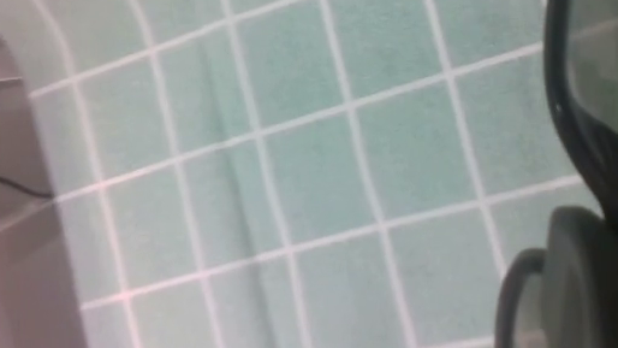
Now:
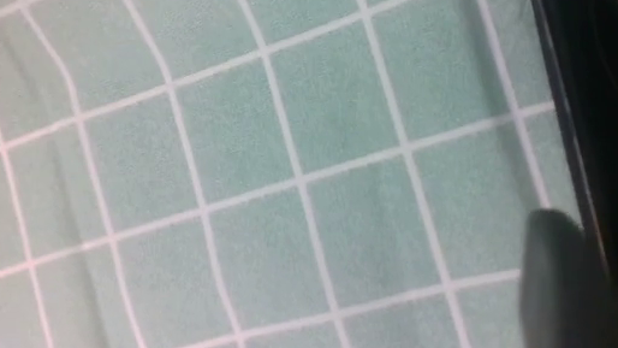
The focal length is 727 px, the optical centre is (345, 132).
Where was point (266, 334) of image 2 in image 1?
[410, 222]
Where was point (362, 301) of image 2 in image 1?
[509, 189]
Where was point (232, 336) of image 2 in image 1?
[375, 226]
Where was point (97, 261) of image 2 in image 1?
[242, 157]
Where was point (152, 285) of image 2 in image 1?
[296, 178]
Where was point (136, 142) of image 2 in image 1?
[285, 42]
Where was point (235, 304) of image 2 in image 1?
[379, 194]
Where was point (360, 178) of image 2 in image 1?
[510, 71]
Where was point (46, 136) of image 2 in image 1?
[197, 38]
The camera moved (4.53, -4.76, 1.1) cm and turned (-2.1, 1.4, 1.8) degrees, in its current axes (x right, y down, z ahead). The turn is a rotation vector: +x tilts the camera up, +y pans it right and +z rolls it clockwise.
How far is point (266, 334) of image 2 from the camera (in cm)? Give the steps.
Same point in image 1: (410, 222)
Lens distortion: small
Without the rotation = (410, 222) rotated by (2.1, -1.4, -1.8) degrees = (394, 193)
Disparity in y = 193 - 334 = -141 px
Pixels from centre = 193 - 132 = 61 px
Depth = (focal length * move down - pixels from centre * move ahead) / disparity = (727 * (-4.76) - 61 * 1.1) / (-141) = (-3460.52 - 67.1) / (-141) = -3527.62 / (-141) = 25.0 cm
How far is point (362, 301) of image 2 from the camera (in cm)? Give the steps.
Same point in image 1: (509, 189)
Lens distortion: small
Without the rotation = (509, 189) rotated by (2.1, -1.4, -1.8) degrees = (491, 157)
Disparity in y = 157 - 301 = -144 px
Pixels from centre = 157 - 132 = 25 px
Depth = (focal length * move down - pixels from centre * move ahead) / disparity = (727 * (-4.76) - 25 * 1.1) / (-144) = (-3460.52 - 27.5) / (-144) = -3488.02 / (-144) = 24.2 cm
